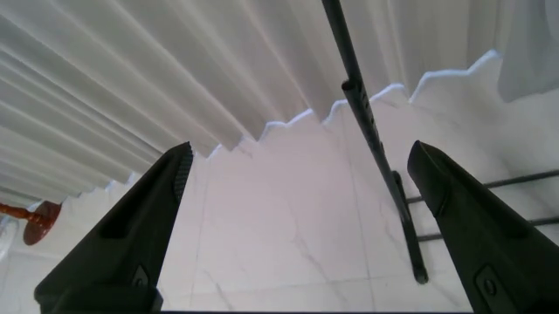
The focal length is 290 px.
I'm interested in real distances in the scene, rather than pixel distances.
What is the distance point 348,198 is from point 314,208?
14.4 cm

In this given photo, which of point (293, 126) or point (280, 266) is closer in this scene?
point (280, 266)

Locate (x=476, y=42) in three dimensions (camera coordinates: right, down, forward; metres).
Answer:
(0.759, -0.444, 1.075)

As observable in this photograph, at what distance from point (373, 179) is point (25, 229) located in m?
2.528

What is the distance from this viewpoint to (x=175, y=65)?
112.2cm

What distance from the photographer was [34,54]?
1.053 metres

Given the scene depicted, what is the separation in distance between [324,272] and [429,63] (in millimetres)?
955

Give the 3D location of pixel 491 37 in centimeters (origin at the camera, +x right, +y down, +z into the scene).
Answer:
(81.4, -46.3, 107.2)

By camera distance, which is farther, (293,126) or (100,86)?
(293,126)

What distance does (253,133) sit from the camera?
1469 millimetres

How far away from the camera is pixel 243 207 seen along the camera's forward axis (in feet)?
4.454

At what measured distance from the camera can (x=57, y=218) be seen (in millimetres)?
2001

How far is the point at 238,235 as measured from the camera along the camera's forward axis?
50.92 inches

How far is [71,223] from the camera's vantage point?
189.9 centimetres

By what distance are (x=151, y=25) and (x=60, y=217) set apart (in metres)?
1.742

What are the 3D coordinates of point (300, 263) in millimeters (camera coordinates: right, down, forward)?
(85, 417, 1107)

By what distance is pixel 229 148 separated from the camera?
1560 millimetres

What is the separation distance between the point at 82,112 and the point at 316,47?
43.17 inches

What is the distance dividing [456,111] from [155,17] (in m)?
1.180

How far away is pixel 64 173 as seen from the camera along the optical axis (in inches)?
67.81
